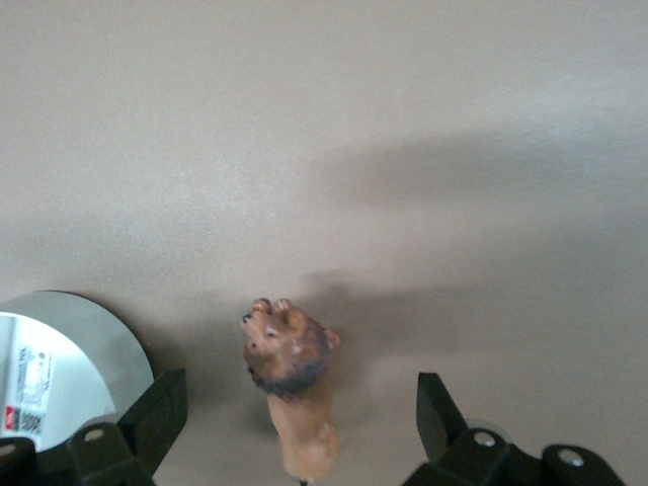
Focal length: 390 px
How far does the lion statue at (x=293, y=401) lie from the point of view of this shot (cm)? roughly 15.7 cm
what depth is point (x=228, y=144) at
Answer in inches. roughly 8.1 in
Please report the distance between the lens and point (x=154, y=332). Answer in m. roughly 0.226 m
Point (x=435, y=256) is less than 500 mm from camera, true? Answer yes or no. yes
